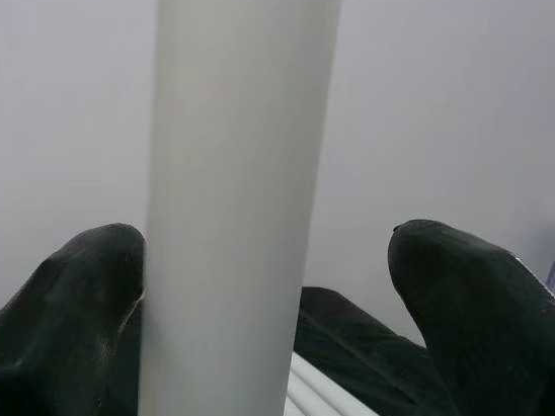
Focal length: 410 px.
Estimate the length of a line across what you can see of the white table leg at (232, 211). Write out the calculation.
True span ≈ 3.6 cm
Opposite edges: (148, 208), (311, 215)
Span in the image = √((311 - 148)² + (215 - 208)²) = 163 px
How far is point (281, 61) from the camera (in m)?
0.074
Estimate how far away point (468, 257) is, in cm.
7.3
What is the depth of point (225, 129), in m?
0.075
